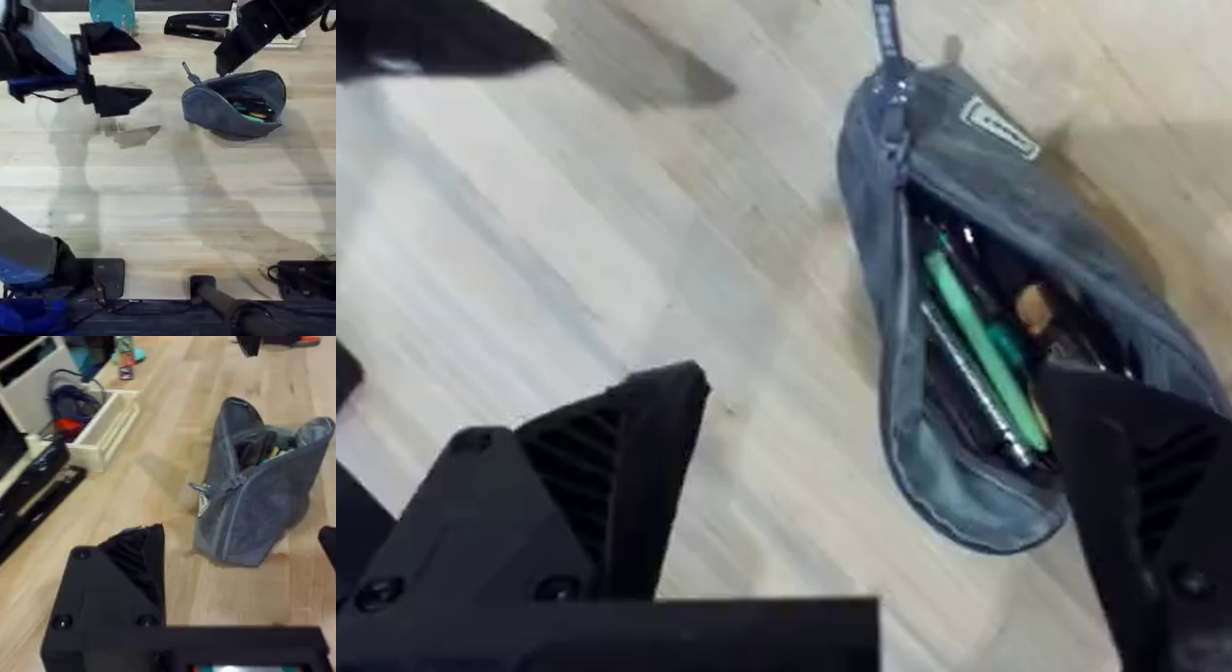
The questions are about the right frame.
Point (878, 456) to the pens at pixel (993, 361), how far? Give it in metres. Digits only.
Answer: 0.098
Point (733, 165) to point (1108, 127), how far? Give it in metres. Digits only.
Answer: 0.191
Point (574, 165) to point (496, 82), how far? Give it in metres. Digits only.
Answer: 0.063
